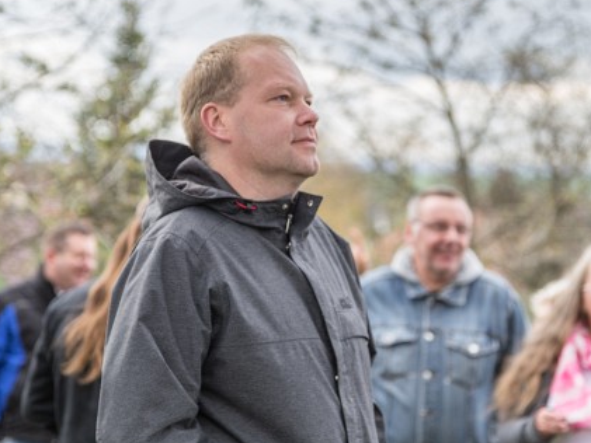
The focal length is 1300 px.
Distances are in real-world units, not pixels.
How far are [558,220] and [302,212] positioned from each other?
10.1 m

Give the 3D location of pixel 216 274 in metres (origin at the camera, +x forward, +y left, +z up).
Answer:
(3.29, 0.20, -0.13)

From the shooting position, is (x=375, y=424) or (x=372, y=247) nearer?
(x=375, y=424)

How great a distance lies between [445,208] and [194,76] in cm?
306

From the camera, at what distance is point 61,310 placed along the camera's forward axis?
19.7ft

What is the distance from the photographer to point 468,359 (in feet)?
20.8

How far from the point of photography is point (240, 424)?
3277mm

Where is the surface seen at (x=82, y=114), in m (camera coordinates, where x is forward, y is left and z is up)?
(8.09, 1.31, 0.66)

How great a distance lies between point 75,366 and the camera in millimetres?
5350

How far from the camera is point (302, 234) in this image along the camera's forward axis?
11.6 feet

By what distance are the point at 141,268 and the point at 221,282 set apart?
21 cm

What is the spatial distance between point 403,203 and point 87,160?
16.8ft

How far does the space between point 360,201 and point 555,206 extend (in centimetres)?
339

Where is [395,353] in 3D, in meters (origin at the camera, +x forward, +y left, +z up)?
(6.43, -0.49, -0.65)

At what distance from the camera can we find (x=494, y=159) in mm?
12448

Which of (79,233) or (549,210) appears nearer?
(79,233)

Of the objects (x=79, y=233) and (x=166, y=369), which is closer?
(x=166, y=369)

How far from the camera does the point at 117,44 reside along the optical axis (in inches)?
313

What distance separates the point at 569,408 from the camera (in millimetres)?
5628

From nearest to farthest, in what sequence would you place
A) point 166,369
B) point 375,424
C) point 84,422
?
point 166,369 < point 375,424 < point 84,422

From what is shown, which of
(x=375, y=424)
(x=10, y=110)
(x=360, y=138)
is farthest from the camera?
(x=360, y=138)

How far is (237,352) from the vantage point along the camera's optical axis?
10.7 feet

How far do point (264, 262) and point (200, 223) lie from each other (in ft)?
0.64
